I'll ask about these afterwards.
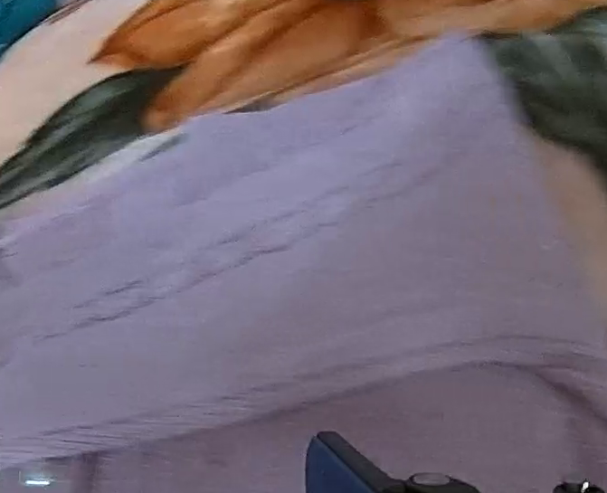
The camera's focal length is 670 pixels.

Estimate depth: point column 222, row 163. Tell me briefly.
Estimated at 34.2 centimetres.

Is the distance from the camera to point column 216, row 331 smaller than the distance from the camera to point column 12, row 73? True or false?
true

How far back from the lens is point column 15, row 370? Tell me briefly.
That's 27.5 centimetres.

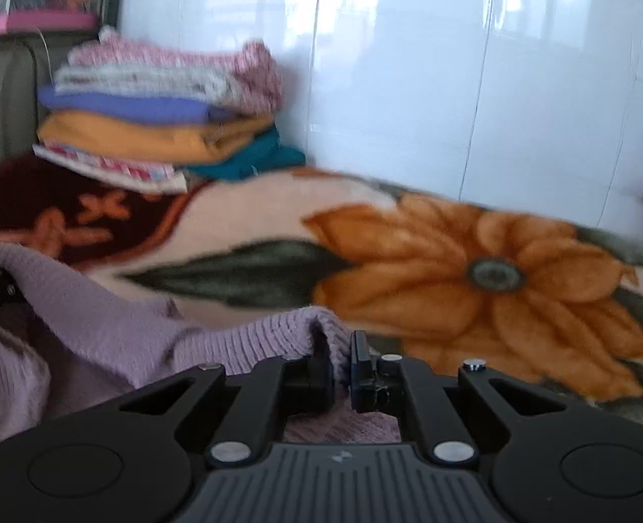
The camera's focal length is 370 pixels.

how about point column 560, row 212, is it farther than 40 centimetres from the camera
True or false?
true

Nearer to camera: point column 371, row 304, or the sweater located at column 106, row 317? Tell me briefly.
Should be the sweater located at column 106, row 317.

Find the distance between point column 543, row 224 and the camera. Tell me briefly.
52.6 centimetres from the camera.

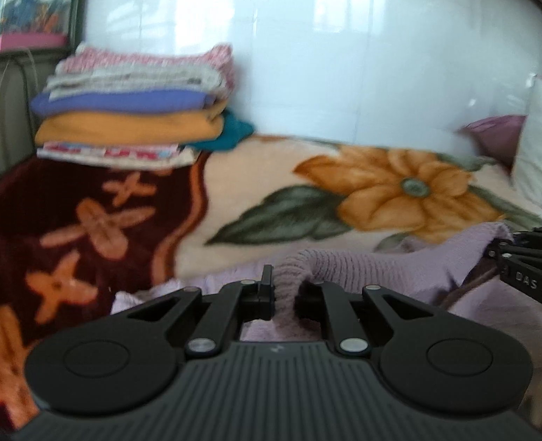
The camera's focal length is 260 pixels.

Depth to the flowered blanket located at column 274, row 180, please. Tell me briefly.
Estimated at 47.1 centimetres.

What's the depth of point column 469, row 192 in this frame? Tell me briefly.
About 49.6 centimetres from the camera.

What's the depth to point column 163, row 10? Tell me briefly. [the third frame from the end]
61.4 centimetres or so.

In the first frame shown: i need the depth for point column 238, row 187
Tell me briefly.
31.9 centimetres, roughly.

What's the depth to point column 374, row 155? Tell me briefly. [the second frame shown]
73.1 centimetres.

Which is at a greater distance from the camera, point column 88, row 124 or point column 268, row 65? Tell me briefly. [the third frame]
Point column 268, row 65 is farther.

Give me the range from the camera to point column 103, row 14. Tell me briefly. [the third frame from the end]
Around 64.8 centimetres.

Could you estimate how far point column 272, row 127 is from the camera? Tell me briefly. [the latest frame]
The depth is 72.5 centimetres.

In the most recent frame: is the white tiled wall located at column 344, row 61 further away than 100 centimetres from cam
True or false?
false

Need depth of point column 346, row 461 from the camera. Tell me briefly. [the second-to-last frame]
Somewhere near 5.5 centimetres.

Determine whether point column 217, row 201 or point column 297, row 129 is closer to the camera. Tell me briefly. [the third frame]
point column 217, row 201

